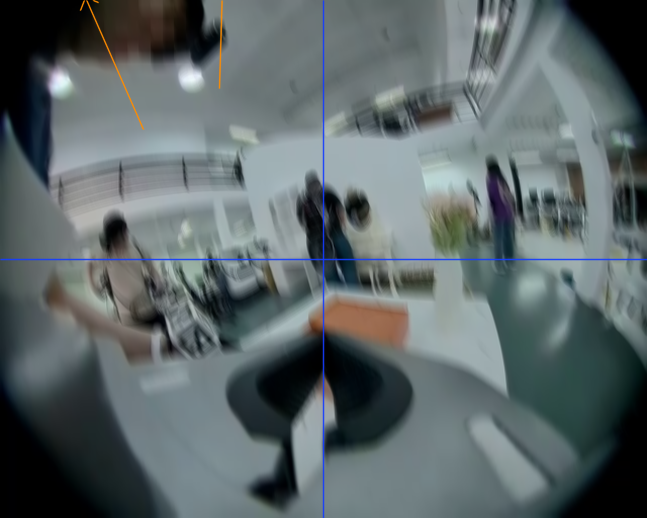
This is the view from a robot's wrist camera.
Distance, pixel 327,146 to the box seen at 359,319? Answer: 2.70 meters
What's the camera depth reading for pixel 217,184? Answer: 3.24 meters
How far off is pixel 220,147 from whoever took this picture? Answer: 4.30 meters
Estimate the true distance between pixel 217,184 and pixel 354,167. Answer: 3.45 meters
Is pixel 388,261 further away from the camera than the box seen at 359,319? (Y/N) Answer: Y
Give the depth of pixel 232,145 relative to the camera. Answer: 4.58 meters
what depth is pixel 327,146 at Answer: 2.20 meters
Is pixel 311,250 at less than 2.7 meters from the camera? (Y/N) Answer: Y
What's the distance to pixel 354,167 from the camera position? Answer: 2.11 meters
